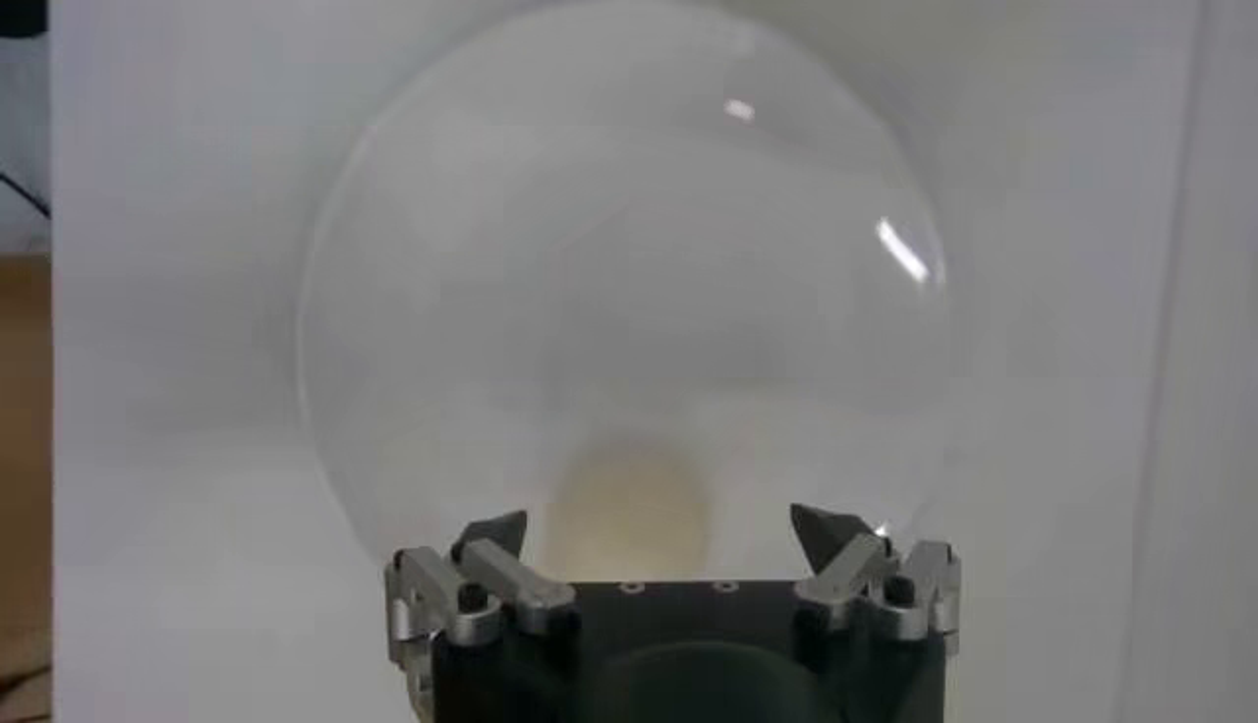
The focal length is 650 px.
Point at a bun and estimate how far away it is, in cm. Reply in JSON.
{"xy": [628, 511], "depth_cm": 32.2}
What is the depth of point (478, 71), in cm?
26.7
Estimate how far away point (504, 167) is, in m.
0.288
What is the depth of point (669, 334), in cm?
32.0
